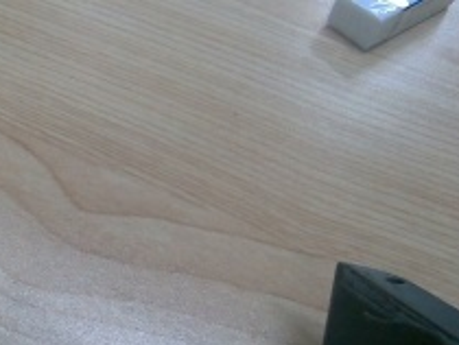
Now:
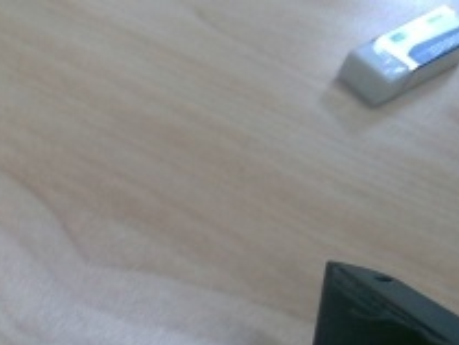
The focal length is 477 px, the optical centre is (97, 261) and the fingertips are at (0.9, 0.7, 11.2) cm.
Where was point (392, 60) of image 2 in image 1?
[380, 3]
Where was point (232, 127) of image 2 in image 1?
[223, 75]
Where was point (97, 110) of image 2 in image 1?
[83, 65]
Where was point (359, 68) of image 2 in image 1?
[348, 14]
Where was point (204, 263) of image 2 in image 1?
[202, 205]
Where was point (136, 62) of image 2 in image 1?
[121, 18]
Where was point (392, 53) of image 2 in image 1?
out of view
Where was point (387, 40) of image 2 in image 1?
out of view
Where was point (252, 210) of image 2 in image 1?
[248, 153]
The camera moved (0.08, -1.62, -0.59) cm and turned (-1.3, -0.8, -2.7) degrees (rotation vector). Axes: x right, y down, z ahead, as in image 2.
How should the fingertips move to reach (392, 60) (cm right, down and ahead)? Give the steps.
Same point in image 1: (380, 3)
Lens distortion: small
With the camera's turn undone = (380, 3) rotated by (1.3, 0.8, 2.7) degrees = (405, 1)
Shift in y = 1 − 60 = -59 px
Pixels from centre = 1 − 261 = -260 px
Depth = (focal length × move down − pixels from centre × move ahead) / shift = (477 × (-1.62) − (-260) × (-0.59)) / (-59) = (-772.74 − 153.4) / (-59) = -926.14 / (-59) = 15.7 cm
Right of the camera = (x − centre x) × depth / focal length = (392 − 97) × 15.7 / 477 = 9.7 cm
Down from the camera = (y − centre y) × depth / focal length = (60 − 261) × 15.7 / 477 = -6.6 cm
Offset = (right, down, depth) − fingertips = (9.7, -6.6, 15.7) − (0.9, 0.7, 11.2) = (8.8, -7.3, 4.5) cm
Is that point where the fingertips would close? no
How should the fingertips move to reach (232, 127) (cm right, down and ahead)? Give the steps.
Same point in image 1: (223, 75)
Lens distortion: small
With the camera's turn undone = (223, 75) rotated by (1.3, 0.8, 2.7) degrees = (240, 68)
Shift in y = 68 − 127 = -59 px
Pixels from centre = 68 − 261 = -193 px
Depth = (focal length × move down − pixels from centre × move ahead) / shift = (477 × (-1.62) − (-193) × (-0.59)) / (-59) = (-772.74 − 113.87) / (-59) = -886.61 / (-59) = 15.0 cm
Right of the camera = (x − centre x) × depth / focal length = (232 − 97) × 15.0 / 477 = 4.2 cm
Down from the camera = (y − centre y) × depth / focal length = (127 − 261) × 15.0 / 477 = -4.2 cm
Offset = (right, down, depth) − fingertips = (4.2, -4.2, 15.0) − (0.9, 0.7, 11.2) = (3.3, -4.9, 3.8) cm
Is that point where the fingertips would close? no
